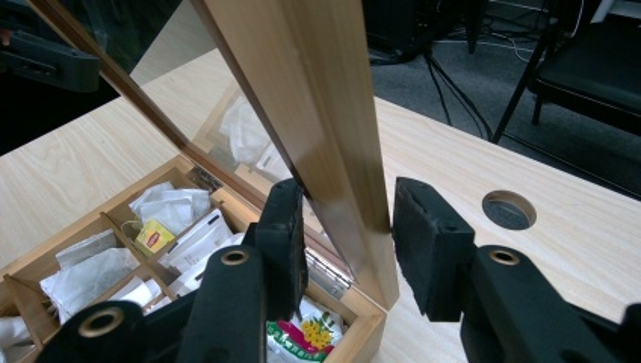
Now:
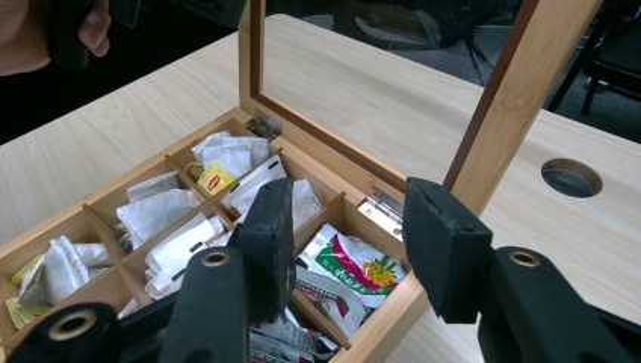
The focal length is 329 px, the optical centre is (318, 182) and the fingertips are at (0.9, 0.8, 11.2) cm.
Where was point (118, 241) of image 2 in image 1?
[47, 310]
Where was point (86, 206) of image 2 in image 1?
[8, 276]
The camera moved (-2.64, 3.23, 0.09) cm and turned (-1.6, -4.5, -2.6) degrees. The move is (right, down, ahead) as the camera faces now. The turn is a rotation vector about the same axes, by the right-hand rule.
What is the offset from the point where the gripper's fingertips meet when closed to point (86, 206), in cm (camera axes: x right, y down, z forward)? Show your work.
In image 1: (8, 276)
Lens distortion: small
With the camera's turn undone = (8, 276) rotated by (1.6, 4.5, 2.6) degrees = (52, 248)
Shift in y = 248 - 206 = 42 px
Pixels from centre = 248 - 182 = 66 px
Depth = (focal length * move down - pixels from centre * move ahead) / shift = (329 * 3.23 - 66 * 0.09) / 42 = (1062.67 - 5.94) / 42 = 1056.73 / 42 = 25.2 cm
Right of the camera ≈ -17.9 cm
Down from the camera ≈ 1.9 cm
From the fingertips = (right, down, depth) - fingertips = (-17.9, 1.9, 25.2) - (0.9, 0.8, 11.2) = (-18.8, 1.1, 14.0) cm
Between the fingers? no
